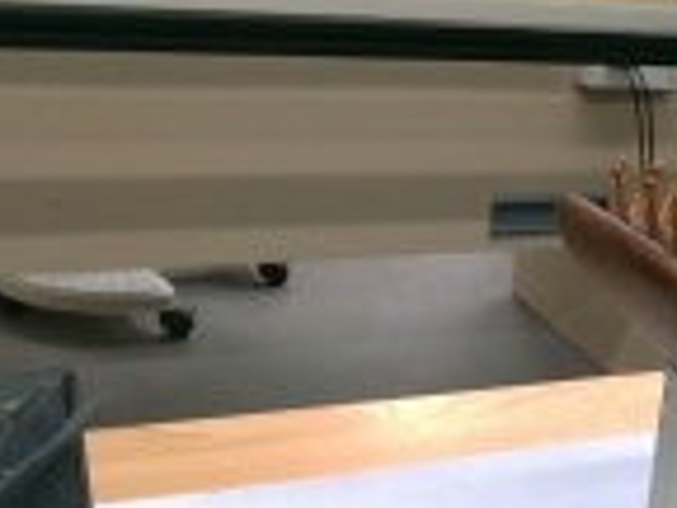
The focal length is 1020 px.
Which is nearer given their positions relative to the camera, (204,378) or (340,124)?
(340,124)

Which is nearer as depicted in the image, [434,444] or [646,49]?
[434,444]

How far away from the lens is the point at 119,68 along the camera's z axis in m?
1.37

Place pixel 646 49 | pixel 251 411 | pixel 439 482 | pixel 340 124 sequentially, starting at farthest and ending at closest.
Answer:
pixel 251 411 → pixel 340 124 → pixel 646 49 → pixel 439 482

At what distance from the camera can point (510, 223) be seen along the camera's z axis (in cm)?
162.1

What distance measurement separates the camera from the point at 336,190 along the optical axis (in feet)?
4.98

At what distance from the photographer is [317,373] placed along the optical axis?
1.90 metres

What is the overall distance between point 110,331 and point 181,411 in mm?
343

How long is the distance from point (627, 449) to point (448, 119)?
43.27 inches

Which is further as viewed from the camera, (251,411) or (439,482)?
(251,411)

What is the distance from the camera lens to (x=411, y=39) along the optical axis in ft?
3.71

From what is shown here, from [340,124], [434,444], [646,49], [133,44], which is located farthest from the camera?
[340,124]

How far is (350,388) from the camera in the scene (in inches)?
72.80

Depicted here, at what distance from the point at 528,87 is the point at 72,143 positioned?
65.1 centimetres

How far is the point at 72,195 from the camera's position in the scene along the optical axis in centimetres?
142.2

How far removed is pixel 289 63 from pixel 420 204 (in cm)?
29.9

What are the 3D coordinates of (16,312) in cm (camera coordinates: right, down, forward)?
(-62.2, 12.0, 208.2)

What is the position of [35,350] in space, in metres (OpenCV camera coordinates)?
(-0.550, 0.182, 1.944)

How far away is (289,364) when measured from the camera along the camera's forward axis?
1.93 m

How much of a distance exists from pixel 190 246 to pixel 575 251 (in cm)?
125.2

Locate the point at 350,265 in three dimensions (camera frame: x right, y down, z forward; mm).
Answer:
(35, 30, 2404)

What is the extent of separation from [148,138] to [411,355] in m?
0.77

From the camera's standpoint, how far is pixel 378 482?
42.6 centimetres
